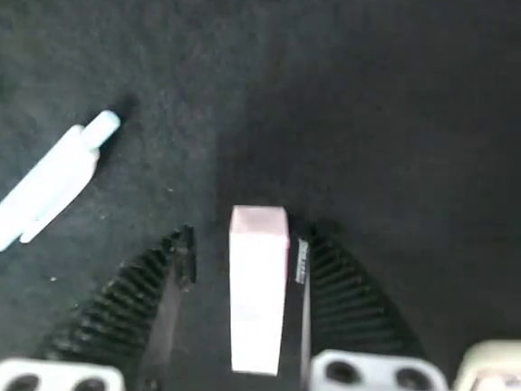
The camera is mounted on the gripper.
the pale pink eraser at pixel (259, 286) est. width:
1.6 centimetres
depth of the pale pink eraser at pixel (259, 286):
12.4 centimetres
